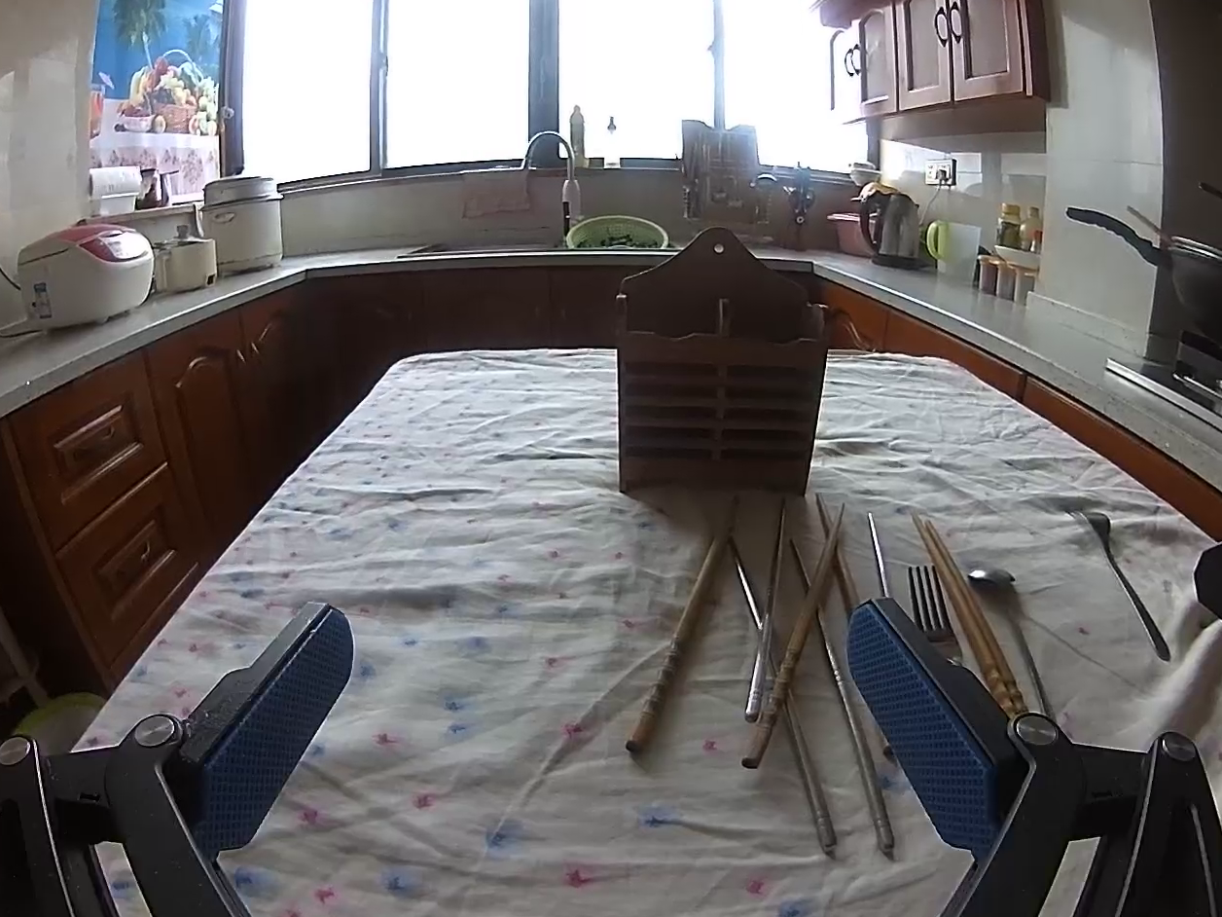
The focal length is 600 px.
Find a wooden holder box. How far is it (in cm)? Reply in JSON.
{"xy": [719, 338], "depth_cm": 39.2}
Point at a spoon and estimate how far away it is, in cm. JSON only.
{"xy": [994, 580], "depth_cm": 30.3}
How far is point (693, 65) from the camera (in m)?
1.995
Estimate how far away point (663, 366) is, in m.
0.403
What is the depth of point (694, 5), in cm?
189.9
